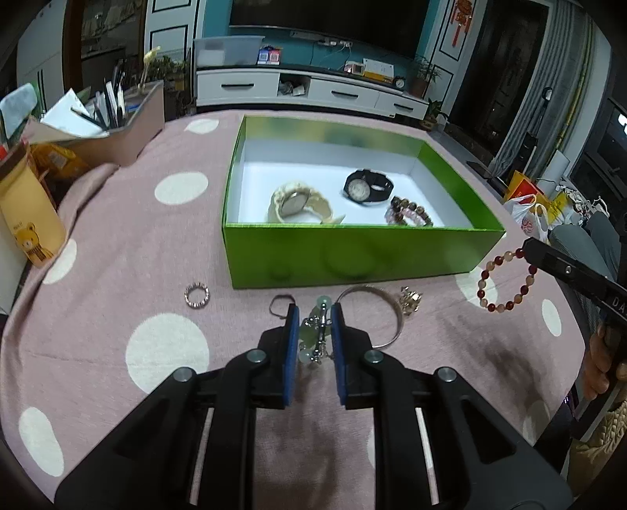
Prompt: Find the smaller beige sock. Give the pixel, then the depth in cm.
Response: No smaller beige sock in view, so I can't say.

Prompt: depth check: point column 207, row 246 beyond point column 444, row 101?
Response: No.

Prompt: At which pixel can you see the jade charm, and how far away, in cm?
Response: column 318, row 329, 12 cm

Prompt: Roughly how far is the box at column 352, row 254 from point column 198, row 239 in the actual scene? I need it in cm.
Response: About 15 cm.

